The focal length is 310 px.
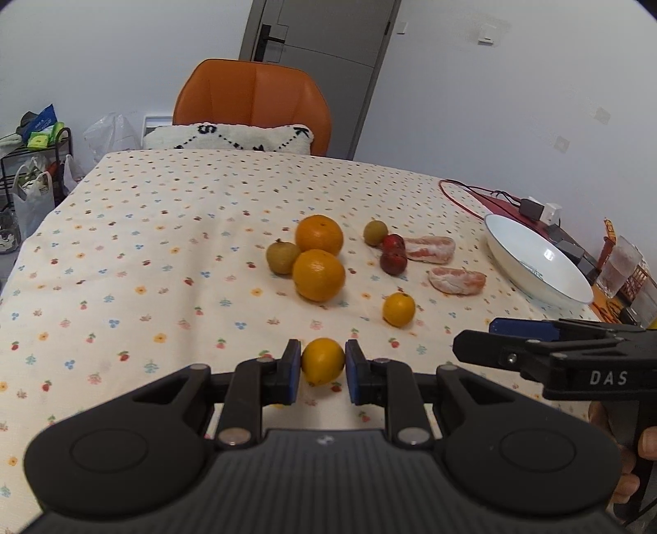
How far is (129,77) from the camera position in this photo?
1158 millimetres

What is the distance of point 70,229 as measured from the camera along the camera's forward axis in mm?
211

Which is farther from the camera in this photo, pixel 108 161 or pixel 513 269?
pixel 108 161

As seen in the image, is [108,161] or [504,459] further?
[108,161]

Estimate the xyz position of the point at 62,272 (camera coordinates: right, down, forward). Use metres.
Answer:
(-0.205, -0.002, 0.172)

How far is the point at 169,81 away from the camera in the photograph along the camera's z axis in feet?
4.224

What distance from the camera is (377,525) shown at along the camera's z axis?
0.036 metres

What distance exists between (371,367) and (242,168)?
14.71 inches

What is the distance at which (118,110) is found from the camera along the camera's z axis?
1.255 meters

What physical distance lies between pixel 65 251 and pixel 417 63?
176.5cm

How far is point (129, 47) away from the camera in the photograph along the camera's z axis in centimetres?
104.2

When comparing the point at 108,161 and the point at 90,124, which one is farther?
the point at 90,124

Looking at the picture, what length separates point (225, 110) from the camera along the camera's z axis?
29.68 inches

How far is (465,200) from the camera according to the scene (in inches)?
22.38

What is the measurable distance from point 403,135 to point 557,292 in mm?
1481

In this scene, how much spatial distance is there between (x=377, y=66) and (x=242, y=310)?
2.012m

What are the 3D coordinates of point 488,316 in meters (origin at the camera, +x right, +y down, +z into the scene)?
(0.159, 0.040, 0.265)

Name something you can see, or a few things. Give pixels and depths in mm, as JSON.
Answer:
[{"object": "small orange", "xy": [322, 360], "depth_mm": 136}]
